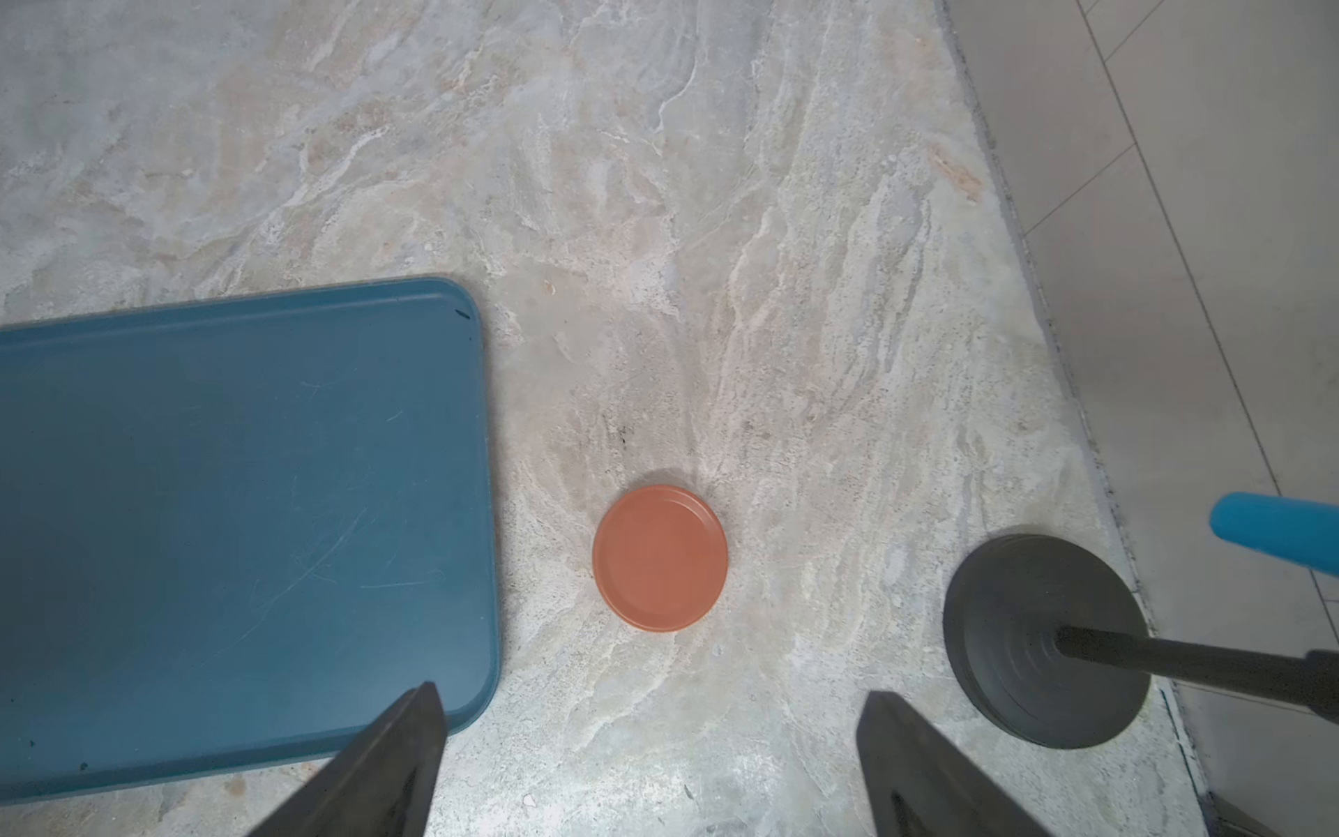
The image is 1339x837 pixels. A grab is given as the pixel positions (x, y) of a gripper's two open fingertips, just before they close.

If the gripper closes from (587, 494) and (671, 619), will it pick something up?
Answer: No

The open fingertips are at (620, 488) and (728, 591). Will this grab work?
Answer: Yes

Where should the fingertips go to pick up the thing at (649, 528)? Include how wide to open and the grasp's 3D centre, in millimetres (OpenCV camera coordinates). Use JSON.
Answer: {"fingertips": [[660, 638], [661, 479]], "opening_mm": 90, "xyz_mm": [8, 66, 293]}

